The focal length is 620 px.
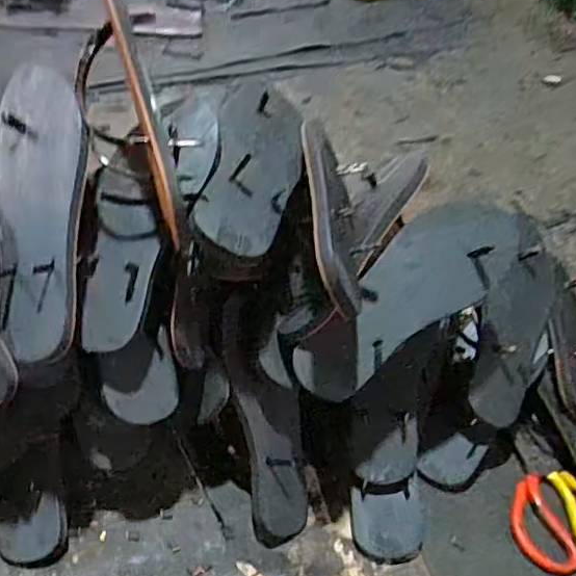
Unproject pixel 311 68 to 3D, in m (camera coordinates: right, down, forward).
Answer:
(0.035, -0.395, 1.365)

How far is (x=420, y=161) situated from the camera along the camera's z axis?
0.657 m

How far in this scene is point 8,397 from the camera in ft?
1.625

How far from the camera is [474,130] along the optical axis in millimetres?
1254

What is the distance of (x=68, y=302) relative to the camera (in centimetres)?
49.9

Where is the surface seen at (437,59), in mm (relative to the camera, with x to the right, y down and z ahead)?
(292, -426, 1455)

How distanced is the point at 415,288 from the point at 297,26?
107.3 centimetres

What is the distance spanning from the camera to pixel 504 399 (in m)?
0.697

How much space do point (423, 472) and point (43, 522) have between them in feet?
1.305

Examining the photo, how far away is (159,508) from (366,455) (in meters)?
0.225

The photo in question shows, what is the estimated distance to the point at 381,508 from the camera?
24.12 inches

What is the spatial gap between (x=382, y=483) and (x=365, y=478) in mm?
17

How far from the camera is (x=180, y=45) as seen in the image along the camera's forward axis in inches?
55.20

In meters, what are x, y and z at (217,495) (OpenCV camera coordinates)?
(-0.075, 0.223, 0.621)

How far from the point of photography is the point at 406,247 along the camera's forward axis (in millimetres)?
603

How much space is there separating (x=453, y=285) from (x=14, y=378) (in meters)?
0.407

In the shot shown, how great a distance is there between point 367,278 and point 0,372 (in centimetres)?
33.6

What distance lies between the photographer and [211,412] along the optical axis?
591 millimetres
